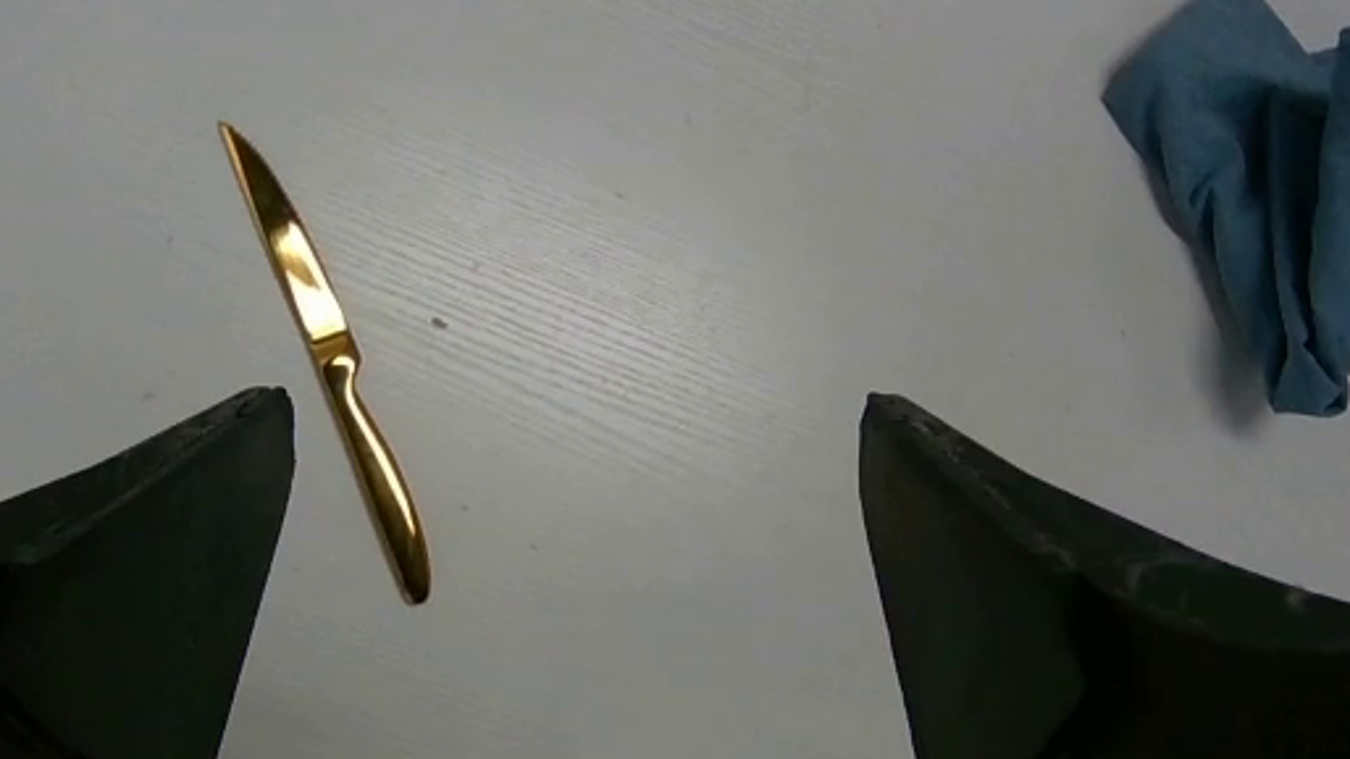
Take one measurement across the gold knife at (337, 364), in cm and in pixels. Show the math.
True span ≈ 20.4 cm
Opposite edges: (250, 144), (429, 593)
Span in pixels = √((429 − 250)² + (593 − 144)²) = 483 px
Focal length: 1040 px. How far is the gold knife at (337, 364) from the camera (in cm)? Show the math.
Depth = focal length × true span / span in pixels = 1040 × 20.4 / 483 = 43.9 cm
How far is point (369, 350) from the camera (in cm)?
43.9
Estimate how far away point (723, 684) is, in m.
0.45
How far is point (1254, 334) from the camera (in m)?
0.53
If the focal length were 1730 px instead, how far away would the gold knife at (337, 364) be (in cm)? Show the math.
Depth = focal length × true span / span in pixels = 1730 × 20.4 / 483 = 73.1 cm
